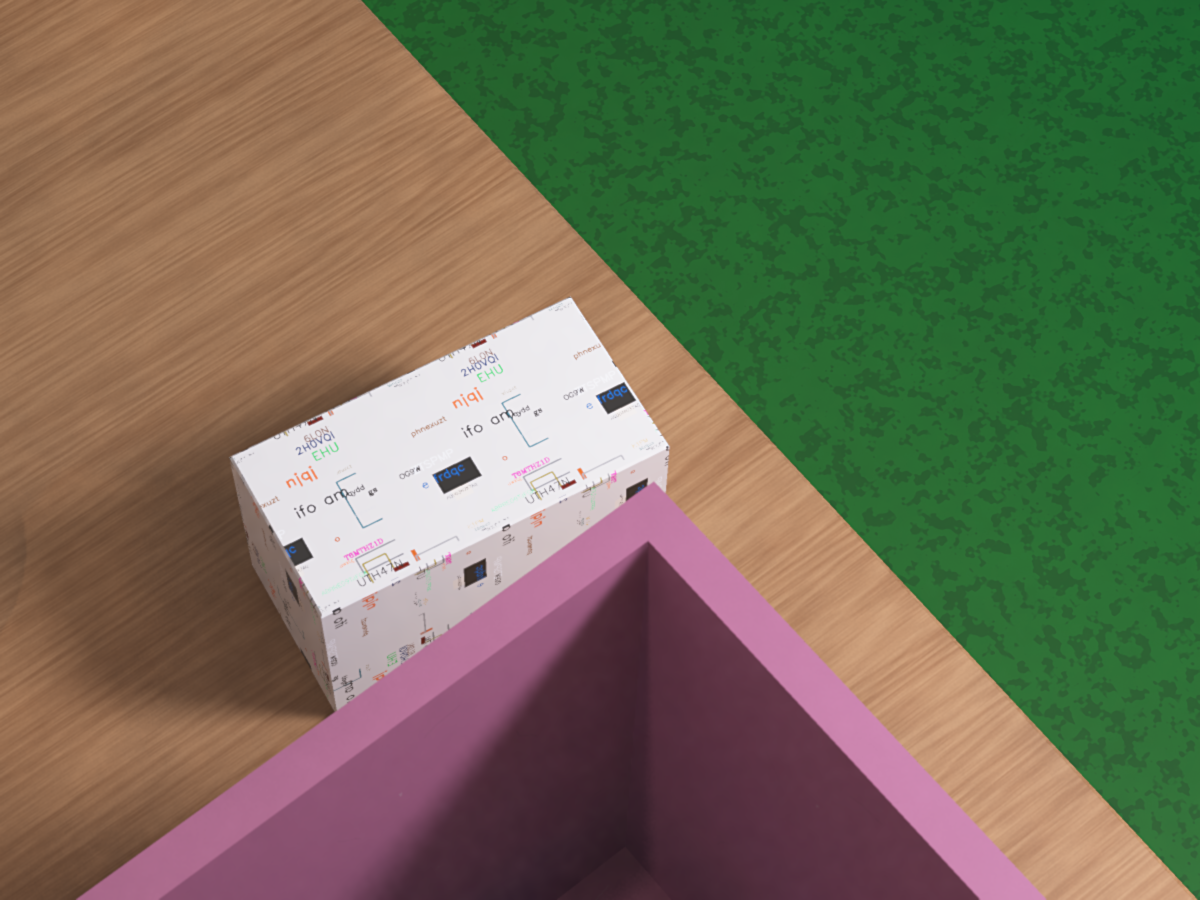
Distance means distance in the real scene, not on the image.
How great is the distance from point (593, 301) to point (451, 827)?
0.284m

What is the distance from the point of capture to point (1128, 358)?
1749 millimetres

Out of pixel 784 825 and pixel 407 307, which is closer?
pixel 784 825

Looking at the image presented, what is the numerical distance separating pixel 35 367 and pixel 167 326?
0.159 ft

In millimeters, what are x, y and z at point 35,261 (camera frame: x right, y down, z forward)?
(-204, -68, 966)

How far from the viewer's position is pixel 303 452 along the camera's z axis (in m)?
0.841

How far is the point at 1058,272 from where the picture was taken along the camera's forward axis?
1780 millimetres

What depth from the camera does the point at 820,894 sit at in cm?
72.2

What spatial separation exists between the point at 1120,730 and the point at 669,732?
36.49 inches

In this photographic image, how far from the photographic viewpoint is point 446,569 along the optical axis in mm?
833

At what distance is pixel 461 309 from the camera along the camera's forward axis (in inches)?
37.77

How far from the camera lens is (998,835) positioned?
867 millimetres

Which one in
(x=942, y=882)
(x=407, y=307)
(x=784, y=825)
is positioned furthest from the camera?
(x=407, y=307)

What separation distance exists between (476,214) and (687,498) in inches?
5.47

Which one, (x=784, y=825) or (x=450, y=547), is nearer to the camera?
(x=784, y=825)

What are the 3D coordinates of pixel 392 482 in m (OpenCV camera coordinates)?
(-0.065, 0.010, 0.837)

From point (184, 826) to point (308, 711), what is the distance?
25.3cm

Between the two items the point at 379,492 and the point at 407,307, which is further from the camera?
the point at 407,307

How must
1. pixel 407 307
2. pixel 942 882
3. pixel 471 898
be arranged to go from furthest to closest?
pixel 407 307, pixel 471 898, pixel 942 882

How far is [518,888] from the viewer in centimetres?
81.3

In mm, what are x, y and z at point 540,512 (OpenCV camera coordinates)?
(-19, 19, 835)

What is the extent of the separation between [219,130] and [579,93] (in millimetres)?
867

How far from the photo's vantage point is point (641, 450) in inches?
33.22
